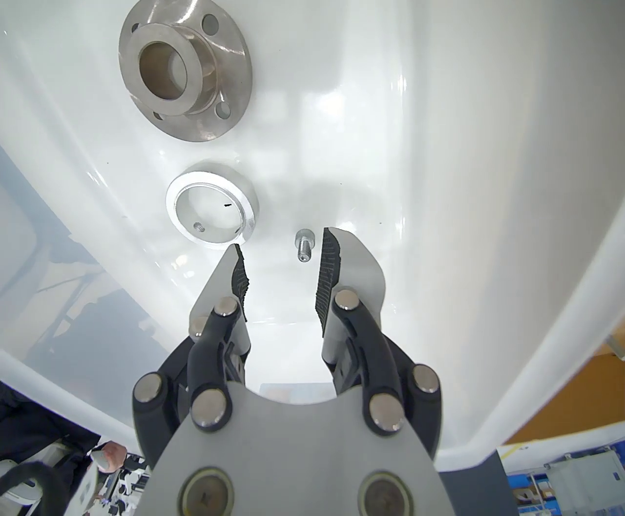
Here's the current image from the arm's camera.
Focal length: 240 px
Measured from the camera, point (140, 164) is 0.128 m away.
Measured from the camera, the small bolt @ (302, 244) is 0.139 m away.
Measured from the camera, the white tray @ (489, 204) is 0.123 m away.
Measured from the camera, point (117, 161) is 0.128 m away.
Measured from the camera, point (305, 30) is 0.086 m away.
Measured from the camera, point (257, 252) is 0.159 m away.
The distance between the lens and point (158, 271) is 0.181 m.
